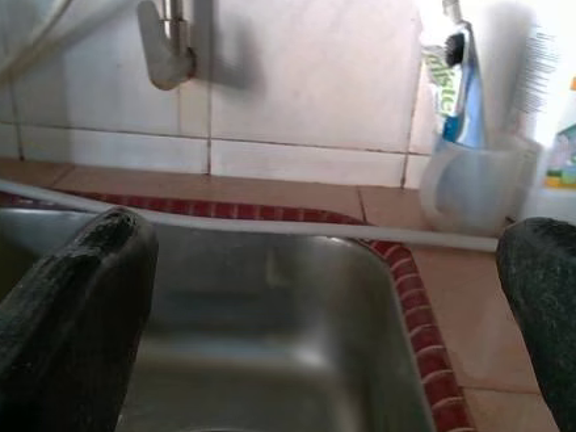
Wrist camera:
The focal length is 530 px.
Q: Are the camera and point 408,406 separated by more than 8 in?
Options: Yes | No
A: Yes
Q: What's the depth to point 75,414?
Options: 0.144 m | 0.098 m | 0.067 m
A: 0.067 m
